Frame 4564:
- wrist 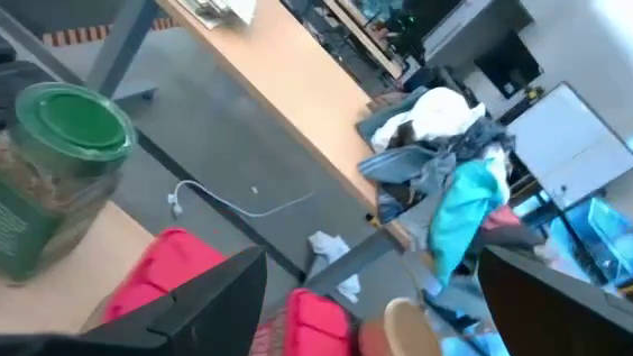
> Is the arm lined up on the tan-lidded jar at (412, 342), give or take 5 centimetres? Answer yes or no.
No.
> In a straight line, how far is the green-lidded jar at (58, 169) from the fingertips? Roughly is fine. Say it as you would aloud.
Fourteen centimetres.
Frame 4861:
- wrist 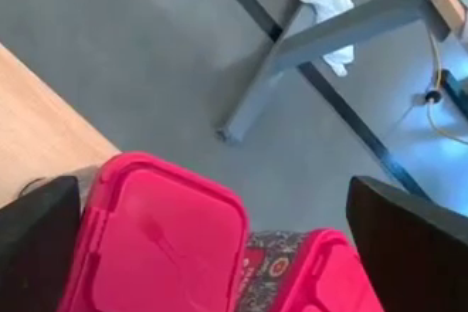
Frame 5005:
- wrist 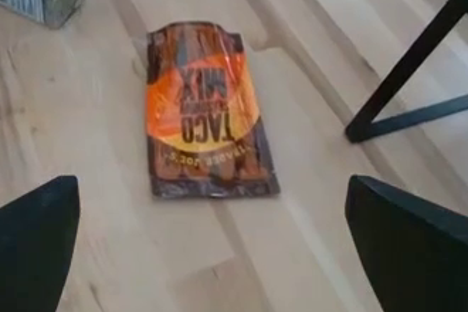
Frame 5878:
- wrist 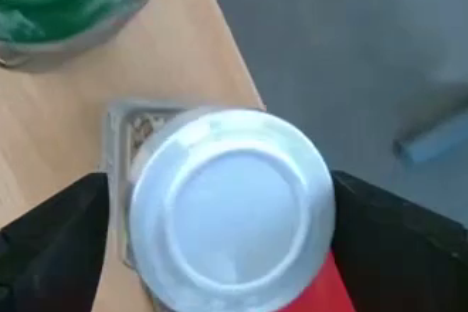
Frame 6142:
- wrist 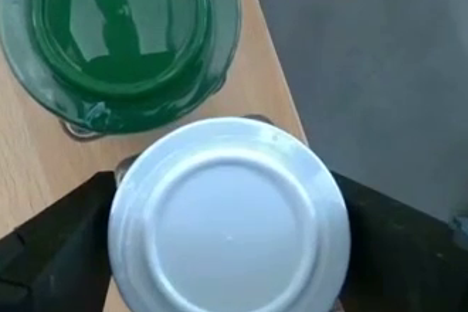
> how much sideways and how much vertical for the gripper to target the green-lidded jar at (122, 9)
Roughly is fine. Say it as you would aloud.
Two centimetres to the left, five centimetres up.
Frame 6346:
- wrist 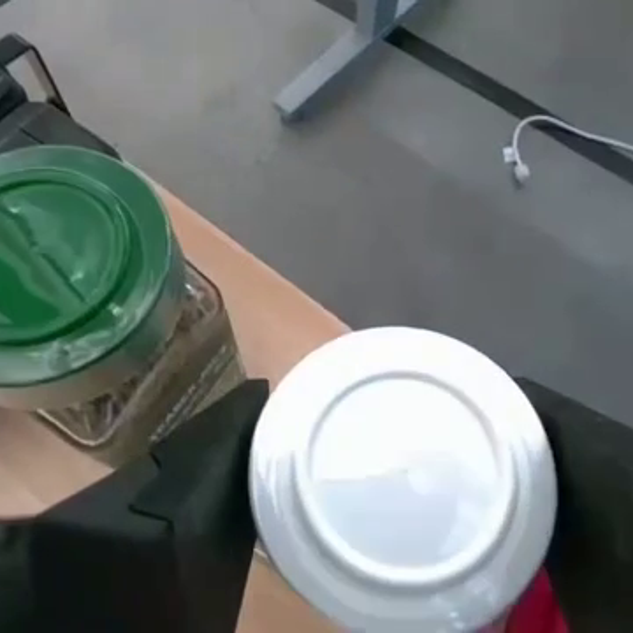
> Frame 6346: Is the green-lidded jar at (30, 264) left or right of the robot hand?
Left.
